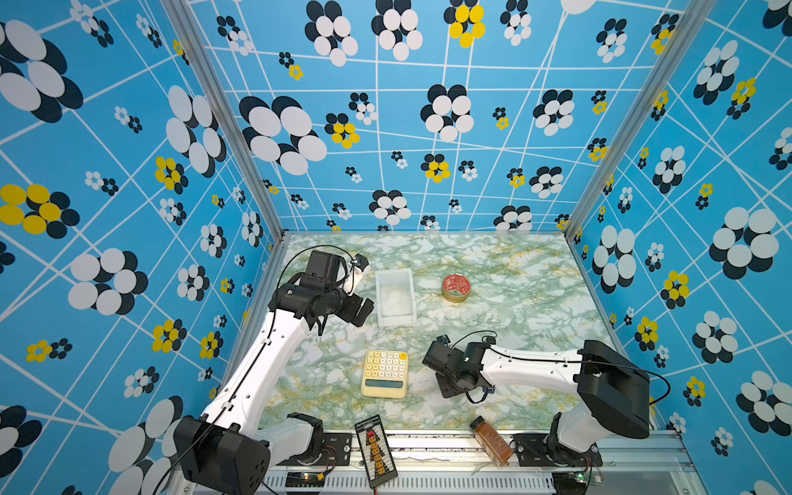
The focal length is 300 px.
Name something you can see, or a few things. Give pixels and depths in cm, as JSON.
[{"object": "yellow calculator", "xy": [385, 371], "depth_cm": 85.3}, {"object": "black card with orange buttons", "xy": [371, 437], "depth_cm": 75.0}]
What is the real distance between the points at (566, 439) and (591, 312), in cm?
50.9
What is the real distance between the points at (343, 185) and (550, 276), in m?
0.81
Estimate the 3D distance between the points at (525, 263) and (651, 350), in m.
0.44
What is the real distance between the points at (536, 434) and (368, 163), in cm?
93.8
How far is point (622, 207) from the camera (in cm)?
97.0
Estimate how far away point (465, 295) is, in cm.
100.1
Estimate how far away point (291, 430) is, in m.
0.58
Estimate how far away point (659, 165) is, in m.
0.82
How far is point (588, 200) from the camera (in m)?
1.10
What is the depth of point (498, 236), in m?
1.22
